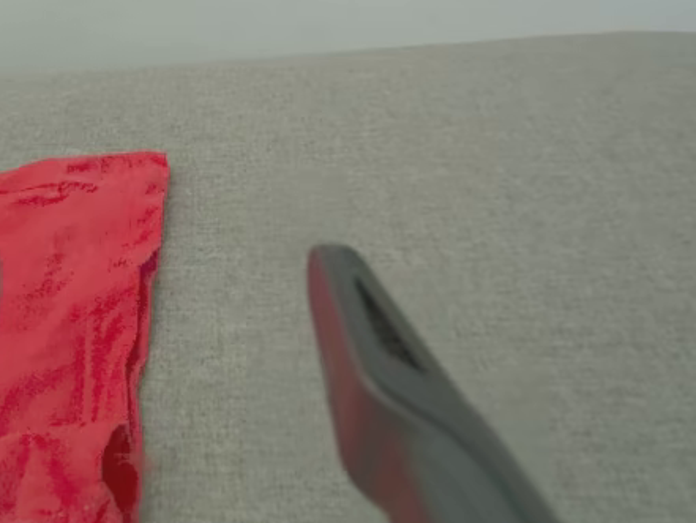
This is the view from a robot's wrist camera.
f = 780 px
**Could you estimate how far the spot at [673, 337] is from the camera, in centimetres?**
Around 27.4 centimetres

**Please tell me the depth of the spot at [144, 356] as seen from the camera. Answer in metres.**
Around 0.242 metres

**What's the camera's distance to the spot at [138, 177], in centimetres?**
Around 31.1 centimetres

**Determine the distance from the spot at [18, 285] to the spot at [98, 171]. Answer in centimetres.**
Around 7.3 centimetres

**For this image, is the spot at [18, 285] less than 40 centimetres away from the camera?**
Yep

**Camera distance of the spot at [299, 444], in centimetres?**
Around 22.6 centimetres

